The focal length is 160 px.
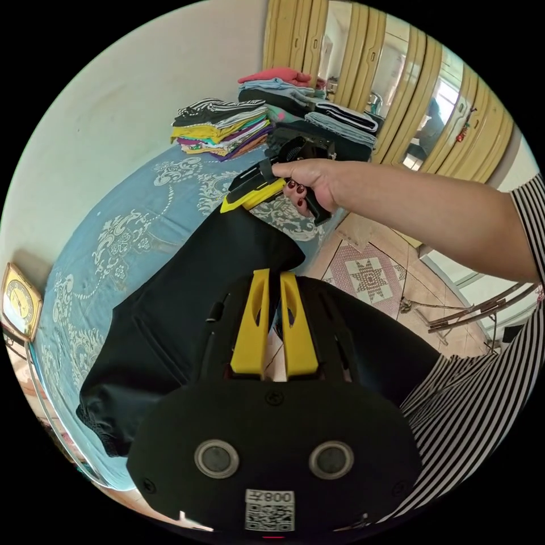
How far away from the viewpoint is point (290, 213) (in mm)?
765

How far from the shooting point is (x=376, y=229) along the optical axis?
193.6 centimetres

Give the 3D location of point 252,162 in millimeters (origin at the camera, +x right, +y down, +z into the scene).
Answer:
(-147, -755, 872)

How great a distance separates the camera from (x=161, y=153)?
3.208 ft

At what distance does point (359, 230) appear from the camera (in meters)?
1.85

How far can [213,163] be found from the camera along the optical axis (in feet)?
2.82

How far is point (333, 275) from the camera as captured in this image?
63.61 inches

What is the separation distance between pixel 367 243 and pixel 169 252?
2.06m

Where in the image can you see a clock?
(17,292)

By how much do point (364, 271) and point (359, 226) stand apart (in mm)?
646

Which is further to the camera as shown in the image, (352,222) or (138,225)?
(352,222)

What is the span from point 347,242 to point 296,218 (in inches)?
50.53

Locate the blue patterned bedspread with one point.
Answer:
(130, 226)

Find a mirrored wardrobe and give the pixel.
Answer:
(409, 101)

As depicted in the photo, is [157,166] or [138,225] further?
[157,166]

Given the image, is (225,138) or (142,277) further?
(225,138)

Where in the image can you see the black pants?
(181,301)

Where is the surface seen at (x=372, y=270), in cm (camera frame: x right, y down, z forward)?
(113.4, -10.0, 168.0)

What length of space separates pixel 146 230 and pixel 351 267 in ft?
5.98

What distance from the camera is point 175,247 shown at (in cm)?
59.9

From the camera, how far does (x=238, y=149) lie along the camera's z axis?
851mm
